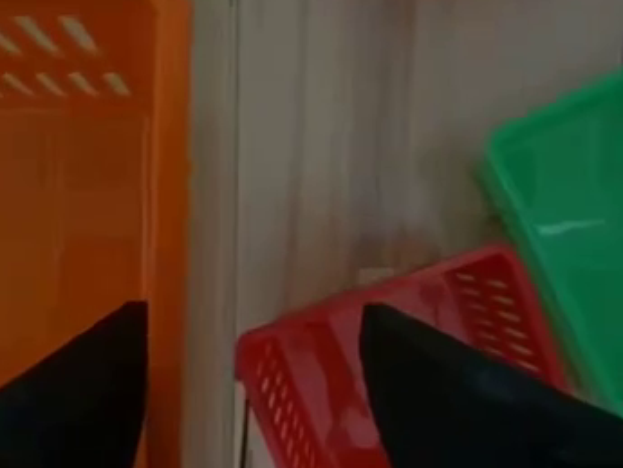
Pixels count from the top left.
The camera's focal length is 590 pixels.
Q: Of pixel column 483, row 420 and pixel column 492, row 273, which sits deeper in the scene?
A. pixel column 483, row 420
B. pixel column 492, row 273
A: B. pixel column 492, row 273
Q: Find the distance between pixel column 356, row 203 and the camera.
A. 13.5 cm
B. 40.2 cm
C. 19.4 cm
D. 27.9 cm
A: D. 27.9 cm
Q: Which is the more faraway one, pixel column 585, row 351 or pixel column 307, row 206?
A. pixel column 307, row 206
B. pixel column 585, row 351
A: A. pixel column 307, row 206
